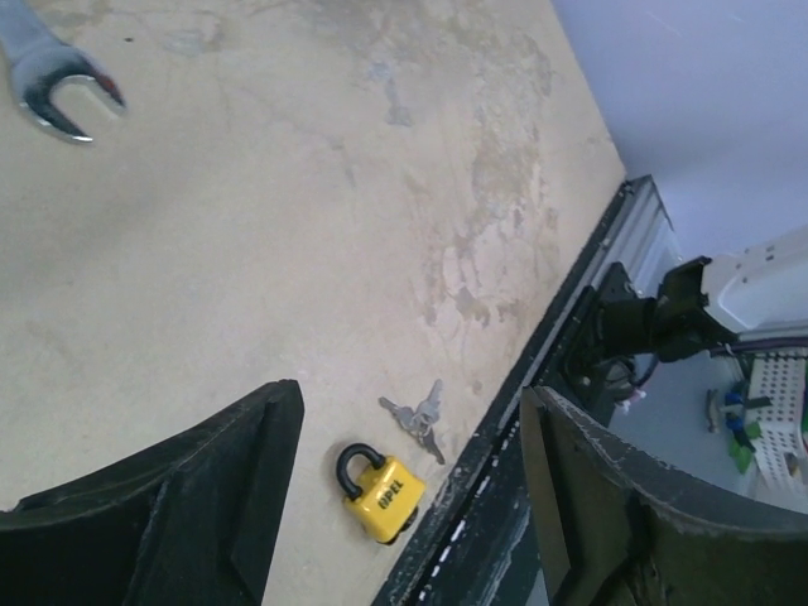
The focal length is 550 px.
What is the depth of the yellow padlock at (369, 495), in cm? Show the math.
True size ≈ 4.5 cm
Edges: (353, 514), (399, 462)
Size in pixels = √((399 − 353)² + (514 − 462)²) = 69 px
Depth = focal length × true size / size in pixels = 550 × 4.5 / 69 = 35.9 cm
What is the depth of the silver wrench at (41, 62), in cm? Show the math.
True size ≈ 3.6 cm
Edges: (13, 91), (62, 42)
Size in pixels = √((62 − 13)² + (91 − 42)²) = 69 px
Depth = focal length × true size / size in pixels = 550 × 3.6 / 69 = 28.7 cm
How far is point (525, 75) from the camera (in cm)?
60.9
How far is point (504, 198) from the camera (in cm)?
54.7
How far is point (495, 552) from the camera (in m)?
0.47
